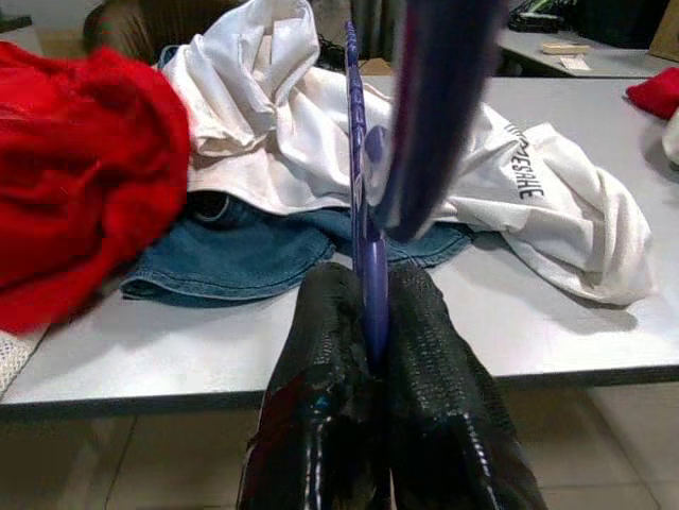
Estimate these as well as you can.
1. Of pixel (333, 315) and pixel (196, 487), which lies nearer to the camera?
pixel (333, 315)
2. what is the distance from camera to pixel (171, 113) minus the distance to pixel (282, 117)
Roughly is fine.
-4 inches
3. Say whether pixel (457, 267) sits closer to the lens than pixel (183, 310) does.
no
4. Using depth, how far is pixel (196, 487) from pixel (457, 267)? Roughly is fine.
31 inches
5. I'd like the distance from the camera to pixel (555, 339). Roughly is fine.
10 inches
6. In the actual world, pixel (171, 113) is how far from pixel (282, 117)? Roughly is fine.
4 inches
